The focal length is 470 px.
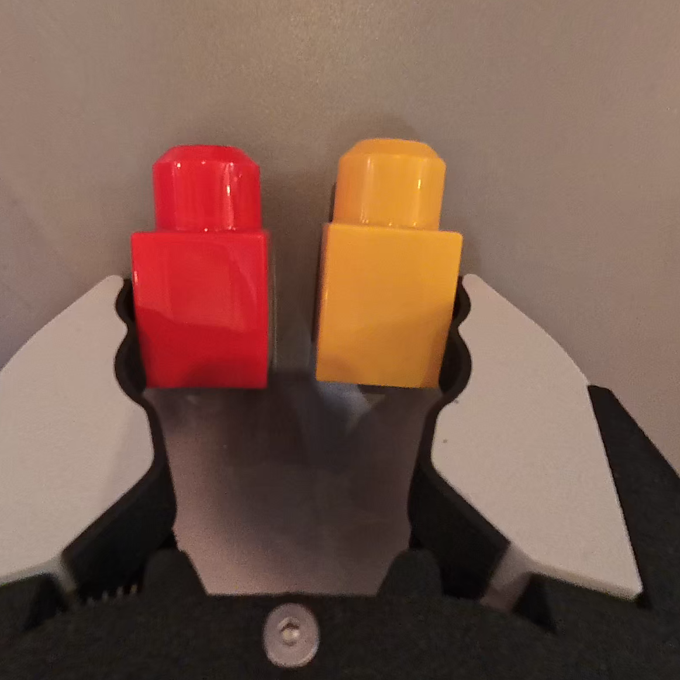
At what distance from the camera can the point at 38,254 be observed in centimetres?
13.0

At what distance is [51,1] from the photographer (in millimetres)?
113

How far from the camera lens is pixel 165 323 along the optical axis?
109 millimetres

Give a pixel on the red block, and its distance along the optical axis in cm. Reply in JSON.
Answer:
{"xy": [202, 306], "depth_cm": 10.9}

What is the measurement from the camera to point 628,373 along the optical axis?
0.517 feet

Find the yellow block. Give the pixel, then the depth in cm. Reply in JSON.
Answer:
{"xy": [387, 306], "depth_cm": 11.4}

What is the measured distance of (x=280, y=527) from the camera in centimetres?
16.1

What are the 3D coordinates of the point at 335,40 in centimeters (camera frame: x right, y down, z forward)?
(-0.3, -8.2, 12.4)

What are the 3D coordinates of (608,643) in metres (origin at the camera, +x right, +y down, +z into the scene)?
(0.029, 0.033, 0.057)

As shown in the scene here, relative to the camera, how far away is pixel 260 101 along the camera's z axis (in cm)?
12.6

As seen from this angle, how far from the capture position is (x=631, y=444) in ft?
0.267

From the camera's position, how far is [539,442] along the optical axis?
0.262 ft
